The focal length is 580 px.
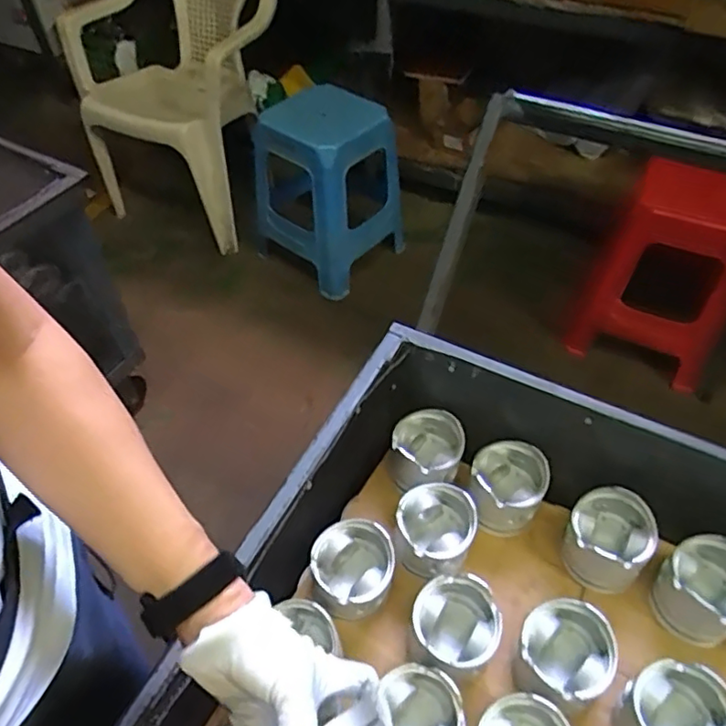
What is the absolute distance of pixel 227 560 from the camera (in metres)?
0.39

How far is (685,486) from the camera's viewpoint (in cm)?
68.3

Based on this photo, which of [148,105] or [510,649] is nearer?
[510,649]

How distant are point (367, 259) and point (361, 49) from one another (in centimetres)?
59.4

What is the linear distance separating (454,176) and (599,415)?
1.33 meters

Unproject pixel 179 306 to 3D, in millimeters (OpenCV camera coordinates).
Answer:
(-537, -165, 1698)

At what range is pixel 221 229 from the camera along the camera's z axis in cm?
177.5

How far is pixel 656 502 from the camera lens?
2.356 ft

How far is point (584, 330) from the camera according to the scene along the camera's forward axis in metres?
1.62

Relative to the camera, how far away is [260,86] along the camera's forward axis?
190.1 cm

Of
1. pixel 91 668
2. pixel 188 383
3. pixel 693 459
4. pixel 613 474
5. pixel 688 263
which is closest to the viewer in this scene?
pixel 91 668

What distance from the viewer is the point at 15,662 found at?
34.5cm

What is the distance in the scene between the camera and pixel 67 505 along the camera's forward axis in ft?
1.18

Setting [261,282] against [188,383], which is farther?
[261,282]

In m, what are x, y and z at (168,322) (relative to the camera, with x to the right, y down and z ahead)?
(-0.561, -0.117, 1.673)

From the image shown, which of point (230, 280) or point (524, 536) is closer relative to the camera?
point (524, 536)

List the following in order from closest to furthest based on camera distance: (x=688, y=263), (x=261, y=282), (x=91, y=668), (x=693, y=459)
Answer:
(x=91, y=668) → (x=693, y=459) → (x=688, y=263) → (x=261, y=282)

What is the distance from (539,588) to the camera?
2.316 ft

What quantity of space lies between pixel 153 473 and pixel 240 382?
4.096ft

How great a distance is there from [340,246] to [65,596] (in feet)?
4.20

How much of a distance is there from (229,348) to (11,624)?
4.352ft

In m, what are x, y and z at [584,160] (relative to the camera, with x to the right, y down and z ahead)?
(0.663, -0.605, 1.731)

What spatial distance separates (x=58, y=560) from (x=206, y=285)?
1.51m
